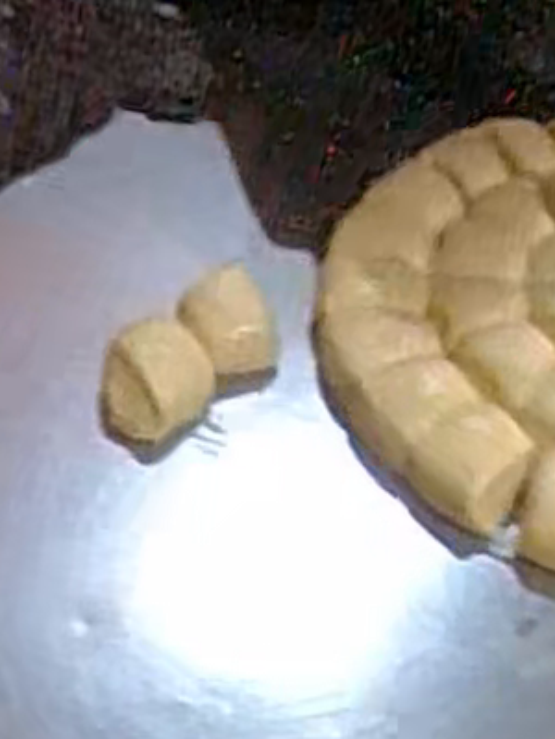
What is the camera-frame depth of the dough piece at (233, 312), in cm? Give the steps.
Edges: (202, 275), (268, 370)
Real size parallel to the image plane ~ 6.0 cm
Size in pixels = sqrt((268 - 202)**2 + (370 - 275)**2) = 116 px
Focal length ~ 1320 px
Depth = focal length * real size / size in pixels = 1320 * 6.0 / 116 = 68.3 cm
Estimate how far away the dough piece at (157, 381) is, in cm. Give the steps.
Edges: (156, 315), (156, 445)
Real size parallel to the image plane ~ 6.4 cm
Size in pixels = 445 - 315 = 130 px
Depth = focal length * real size / size in pixels = 1320 * 6.4 / 130 = 65.0 cm
